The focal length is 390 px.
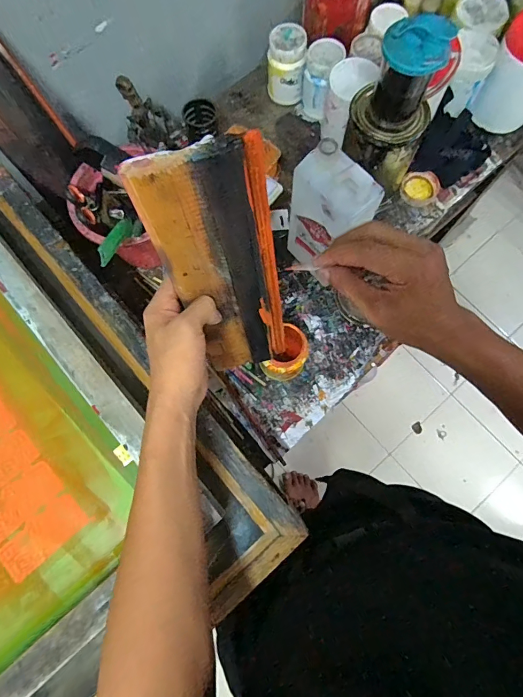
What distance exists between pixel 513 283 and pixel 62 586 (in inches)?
63.56

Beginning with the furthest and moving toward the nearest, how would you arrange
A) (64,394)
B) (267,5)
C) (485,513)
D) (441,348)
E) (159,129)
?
(485,513)
(267,5)
(159,129)
(64,394)
(441,348)

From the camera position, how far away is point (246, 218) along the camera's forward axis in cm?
29.7

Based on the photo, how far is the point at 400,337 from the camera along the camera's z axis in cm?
33.4

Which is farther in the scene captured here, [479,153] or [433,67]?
[479,153]

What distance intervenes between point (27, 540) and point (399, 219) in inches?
26.69

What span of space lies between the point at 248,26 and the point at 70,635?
3.198 feet

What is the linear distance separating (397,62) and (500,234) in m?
1.28

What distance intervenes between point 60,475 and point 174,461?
0.18 metres

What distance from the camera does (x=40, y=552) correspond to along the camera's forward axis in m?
0.40

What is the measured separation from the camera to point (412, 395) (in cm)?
133.7

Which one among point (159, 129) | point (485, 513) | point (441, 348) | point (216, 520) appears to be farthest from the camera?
point (485, 513)

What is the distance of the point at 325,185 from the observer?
0.44 metres

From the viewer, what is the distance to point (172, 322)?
331 mm

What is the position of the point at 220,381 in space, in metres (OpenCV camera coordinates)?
(-0.062, 0.050, 0.584)

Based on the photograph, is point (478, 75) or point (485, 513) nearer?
point (478, 75)

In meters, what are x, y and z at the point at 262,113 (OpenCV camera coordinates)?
(0.002, -0.431, 0.711)

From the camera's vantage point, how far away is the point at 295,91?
26.45 inches

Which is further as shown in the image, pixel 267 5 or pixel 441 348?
pixel 267 5

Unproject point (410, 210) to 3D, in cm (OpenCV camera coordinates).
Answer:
(25.2, -23.3, 65.6)

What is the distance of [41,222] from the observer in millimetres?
483

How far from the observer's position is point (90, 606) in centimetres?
35.2

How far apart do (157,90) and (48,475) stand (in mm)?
699
